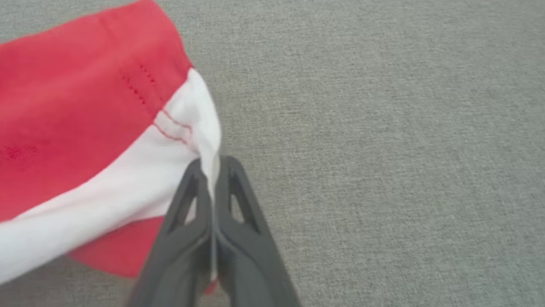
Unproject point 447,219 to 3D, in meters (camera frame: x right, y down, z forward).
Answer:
(0.084, 0.032, 0.208)

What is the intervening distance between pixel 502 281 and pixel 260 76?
0.527ft

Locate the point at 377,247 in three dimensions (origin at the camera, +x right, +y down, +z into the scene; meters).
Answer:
(0.048, 0.044, 0.197)

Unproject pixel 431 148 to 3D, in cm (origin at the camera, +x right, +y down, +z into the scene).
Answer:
(8.4, -0.3, 23.1)

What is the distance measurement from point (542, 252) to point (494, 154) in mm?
55

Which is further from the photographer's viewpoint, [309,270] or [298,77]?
[298,77]

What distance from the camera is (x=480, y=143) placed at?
0.773 ft

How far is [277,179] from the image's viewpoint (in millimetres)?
210

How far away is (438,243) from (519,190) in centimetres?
5.6

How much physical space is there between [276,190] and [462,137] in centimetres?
10.8

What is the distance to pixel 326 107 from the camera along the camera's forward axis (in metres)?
0.240

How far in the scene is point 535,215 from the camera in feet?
0.701

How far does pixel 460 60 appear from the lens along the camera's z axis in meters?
0.274

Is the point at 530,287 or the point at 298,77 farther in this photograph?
the point at 298,77

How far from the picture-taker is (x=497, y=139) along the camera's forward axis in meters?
0.238

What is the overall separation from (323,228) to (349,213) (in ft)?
0.051

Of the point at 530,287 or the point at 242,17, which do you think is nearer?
the point at 530,287

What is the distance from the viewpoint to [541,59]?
28.4 centimetres

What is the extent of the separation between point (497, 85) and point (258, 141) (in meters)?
0.153

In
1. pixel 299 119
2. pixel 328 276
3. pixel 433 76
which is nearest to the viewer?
pixel 328 276

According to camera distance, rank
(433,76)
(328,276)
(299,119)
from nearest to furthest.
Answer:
(328,276)
(299,119)
(433,76)

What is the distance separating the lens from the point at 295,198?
0.677 feet

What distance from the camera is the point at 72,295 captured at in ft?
0.566
